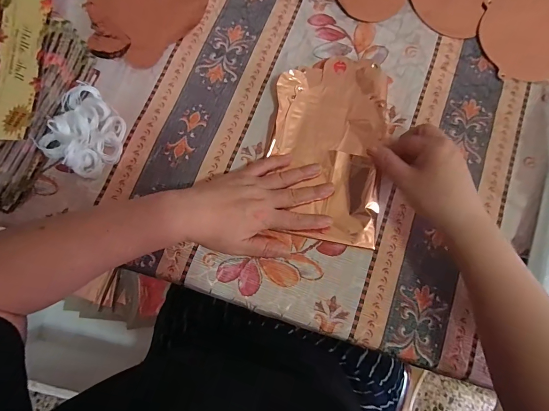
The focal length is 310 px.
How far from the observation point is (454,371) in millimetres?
325

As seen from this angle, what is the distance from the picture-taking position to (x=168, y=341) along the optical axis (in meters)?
0.487

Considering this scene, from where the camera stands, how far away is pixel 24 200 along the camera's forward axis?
0.350 m

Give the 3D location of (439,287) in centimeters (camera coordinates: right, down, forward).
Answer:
(18.0, 8.9, 34.2)

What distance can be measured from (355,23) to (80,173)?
1.271 ft

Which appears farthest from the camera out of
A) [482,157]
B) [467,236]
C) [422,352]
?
[482,157]

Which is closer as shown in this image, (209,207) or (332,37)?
(209,207)

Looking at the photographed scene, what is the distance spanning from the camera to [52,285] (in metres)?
0.288

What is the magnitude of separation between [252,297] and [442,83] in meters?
0.350

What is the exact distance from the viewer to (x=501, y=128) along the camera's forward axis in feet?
1.259

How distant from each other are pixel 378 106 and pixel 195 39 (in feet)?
0.808

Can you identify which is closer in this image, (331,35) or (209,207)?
(209,207)

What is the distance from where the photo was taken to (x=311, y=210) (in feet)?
1.177

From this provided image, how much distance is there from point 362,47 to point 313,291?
31.3cm

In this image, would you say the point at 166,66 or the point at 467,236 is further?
the point at 166,66

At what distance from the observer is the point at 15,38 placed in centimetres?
32.1

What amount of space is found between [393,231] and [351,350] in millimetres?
243

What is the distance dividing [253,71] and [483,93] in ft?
0.955

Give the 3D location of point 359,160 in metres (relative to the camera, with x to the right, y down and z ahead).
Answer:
(0.099, -0.052, 0.365)

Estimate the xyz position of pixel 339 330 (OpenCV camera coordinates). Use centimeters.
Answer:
(6.9, 13.2, 33.1)

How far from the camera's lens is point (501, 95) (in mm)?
392

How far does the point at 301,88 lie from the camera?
1.249 ft

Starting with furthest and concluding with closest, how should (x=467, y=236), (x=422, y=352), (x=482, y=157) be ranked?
(x=482, y=157) → (x=422, y=352) → (x=467, y=236)
